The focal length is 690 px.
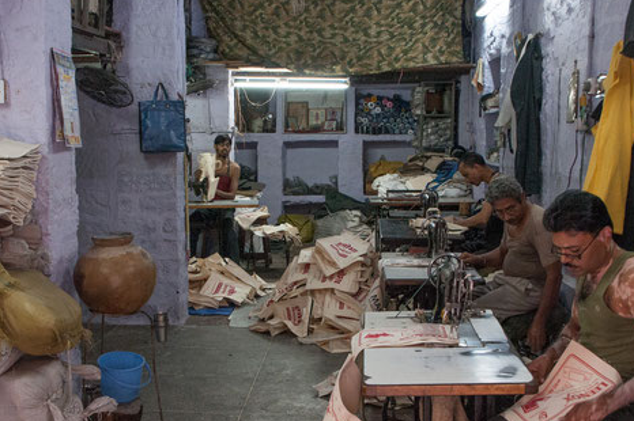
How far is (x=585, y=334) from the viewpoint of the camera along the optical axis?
3.05 meters

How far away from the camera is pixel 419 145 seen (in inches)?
462

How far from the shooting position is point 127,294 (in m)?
4.02

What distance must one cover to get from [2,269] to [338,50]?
8.12 meters

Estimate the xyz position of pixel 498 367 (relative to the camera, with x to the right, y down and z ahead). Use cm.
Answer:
(73, 63, 280)

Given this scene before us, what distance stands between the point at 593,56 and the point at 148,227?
14.0ft

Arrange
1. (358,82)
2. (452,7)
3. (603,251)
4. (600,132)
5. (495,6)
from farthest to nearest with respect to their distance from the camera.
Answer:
(358,82)
(452,7)
(495,6)
(600,132)
(603,251)

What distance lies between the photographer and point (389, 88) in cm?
1312

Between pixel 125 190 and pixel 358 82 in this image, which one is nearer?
pixel 125 190

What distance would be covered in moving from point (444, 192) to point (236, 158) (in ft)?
16.5

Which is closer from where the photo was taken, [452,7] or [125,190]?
[125,190]

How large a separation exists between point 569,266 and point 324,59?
8098 millimetres

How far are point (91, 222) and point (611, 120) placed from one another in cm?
494

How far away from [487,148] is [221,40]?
426 cm

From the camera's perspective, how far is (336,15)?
10677mm

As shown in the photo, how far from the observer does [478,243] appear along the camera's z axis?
22.5 ft

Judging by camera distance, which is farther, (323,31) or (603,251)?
(323,31)

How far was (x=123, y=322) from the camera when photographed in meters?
6.99

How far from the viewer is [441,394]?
102 inches

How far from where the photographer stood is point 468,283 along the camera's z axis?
3.35m

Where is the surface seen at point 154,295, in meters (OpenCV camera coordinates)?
(-1.65, 0.86, 6.95)

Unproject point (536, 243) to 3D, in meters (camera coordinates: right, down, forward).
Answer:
(1.47, 0.22, 4.68)

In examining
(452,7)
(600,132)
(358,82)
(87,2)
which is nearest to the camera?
(600,132)
